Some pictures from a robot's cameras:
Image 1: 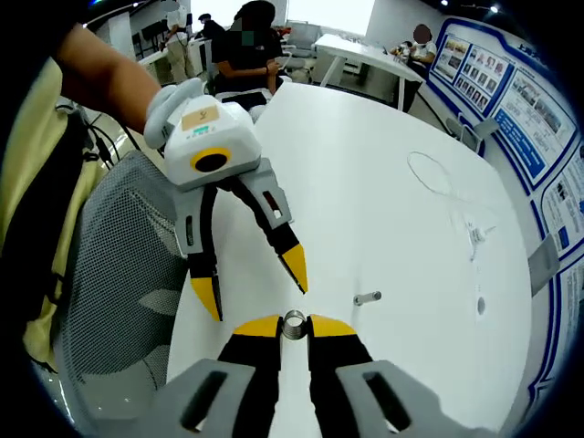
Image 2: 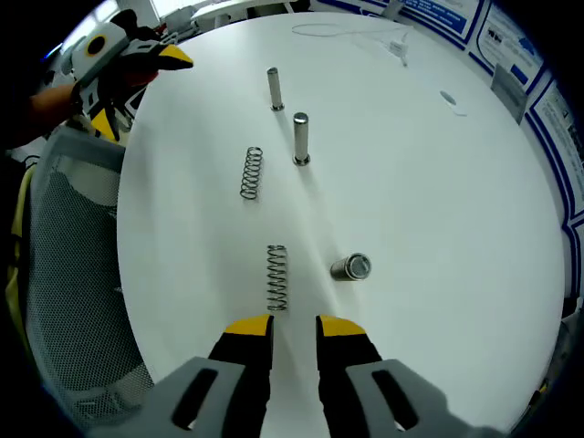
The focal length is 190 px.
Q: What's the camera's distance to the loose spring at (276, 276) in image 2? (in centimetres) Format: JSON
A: {"value_cm": 15.2}
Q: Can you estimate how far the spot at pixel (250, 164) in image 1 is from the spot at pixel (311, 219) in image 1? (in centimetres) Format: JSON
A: {"value_cm": 17.4}
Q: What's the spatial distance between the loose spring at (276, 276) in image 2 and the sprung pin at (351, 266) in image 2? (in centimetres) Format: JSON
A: {"value_cm": 7.1}
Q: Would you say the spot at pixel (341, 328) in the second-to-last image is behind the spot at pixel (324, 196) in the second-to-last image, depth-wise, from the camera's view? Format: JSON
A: {"value": false}
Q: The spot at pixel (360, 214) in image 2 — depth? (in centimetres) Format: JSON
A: {"value_cm": 16.4}
